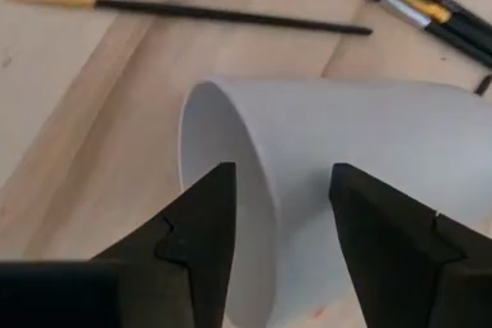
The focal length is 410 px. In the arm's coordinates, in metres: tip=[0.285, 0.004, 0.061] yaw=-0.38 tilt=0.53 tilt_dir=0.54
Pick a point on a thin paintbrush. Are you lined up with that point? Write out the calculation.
Thin paintbrush: pixel (69, 0)
Spot straight below the gripper: (286, 184)
Gap right in the image ≈ -0.061 m
Gap up in the image ≈ 0.065 m
Image right, in the arm's axes = (cos(yaw), sin(yaw)) = (cos(-0.38), sin(-0.38)) = (0.929, -0.371)
Image up, in the arm's axes = (-sin(yaw), cos(yaw)) = (0.371, 0.929)
Move = gap right × image right + gap up × image up = -0.061 × (0.929, -0.371) + 0.065 × (0.371, 0.929) = (-0.033, 0.083) m
Target = tip + move = (0.285, 0.004) + (-0.033, 0.083) = (0.252, 0.087) m
Distance to move = √((-0.033)² + 0.083²) = 0.089 m
Lined up (within 0.02 m)? 0.089 ≥ 0.02, so no
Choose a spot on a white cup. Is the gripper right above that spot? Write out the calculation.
White cup: pixel (416, 132)
Spot straight below the gripper: (286, 184)
Gap right in the image ≈ 0.043 m
Gap up in the image ≈ 0.014 m
Image right, in the arm's axes = (cos(yaw), sin(yaw)) = (cos(-0.38), sin(-0.38)) = (0.929, -0.371)
Image up, in the arm's axes = (-sin(yaw), cos(yaw)) = (0.371, 0.929)
Move = gap right × image right + gap up × image up = 0.043 × (0.929, -0.371) + 0.014 × (0.371, 0.929) = (0.045, -0.003) m
Target = tip + move = (0.285, 0.004) + (0.045, -0.003) = (0.330, 0.001) m
Distance to move = √(0.045² + (-0.003)²) = 0.045 m
Lined up (within 0.02 m)? 0.045 ≥ 0.02, so no
